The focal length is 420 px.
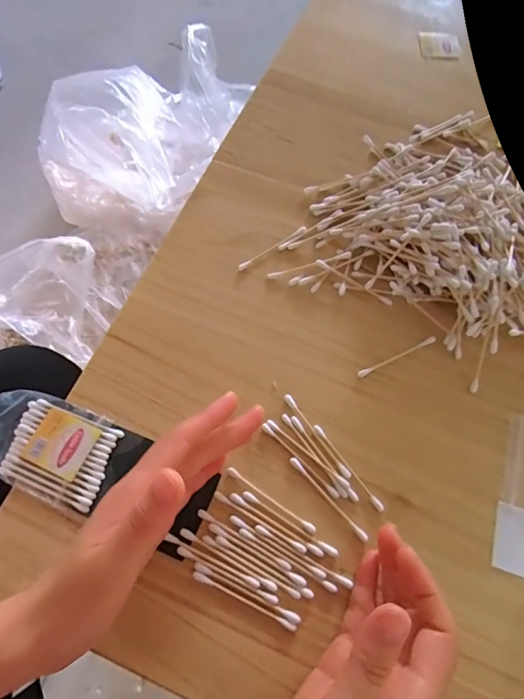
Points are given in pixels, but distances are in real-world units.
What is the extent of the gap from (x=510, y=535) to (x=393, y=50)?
0.479 m

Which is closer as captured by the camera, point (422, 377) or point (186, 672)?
point (186, 672)

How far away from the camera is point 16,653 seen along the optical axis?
0.635 feet

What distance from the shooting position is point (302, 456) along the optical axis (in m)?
0.298

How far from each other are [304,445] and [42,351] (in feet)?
0.931

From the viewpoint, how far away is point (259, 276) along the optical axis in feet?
1.161

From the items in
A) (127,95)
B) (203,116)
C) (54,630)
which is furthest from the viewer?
(203,116)

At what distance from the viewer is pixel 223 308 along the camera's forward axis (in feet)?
1.126

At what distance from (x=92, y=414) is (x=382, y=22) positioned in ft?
1.674

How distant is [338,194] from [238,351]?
0.573ft

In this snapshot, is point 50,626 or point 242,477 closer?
point 50,626

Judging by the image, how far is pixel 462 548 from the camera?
280mm

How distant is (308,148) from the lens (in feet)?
1.339

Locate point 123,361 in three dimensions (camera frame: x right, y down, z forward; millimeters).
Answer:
(-109, 9, 327)

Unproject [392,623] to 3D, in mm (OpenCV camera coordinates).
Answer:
(58, 122, 185)

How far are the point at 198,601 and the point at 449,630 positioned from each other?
148mm

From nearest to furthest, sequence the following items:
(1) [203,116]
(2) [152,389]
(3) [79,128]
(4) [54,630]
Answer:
(4) [54,630]
(2) [152,389]
(3) [79,128]
(1) [203,116]

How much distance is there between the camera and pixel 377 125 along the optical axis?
41.6 centimetres

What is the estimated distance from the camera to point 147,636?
0.846ft

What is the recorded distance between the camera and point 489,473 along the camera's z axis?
0.297 m

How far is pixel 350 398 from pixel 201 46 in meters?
0.732

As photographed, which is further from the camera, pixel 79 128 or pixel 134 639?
pixel 79 128

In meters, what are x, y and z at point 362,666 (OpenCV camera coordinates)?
(0.044, 0.140, 0.184)
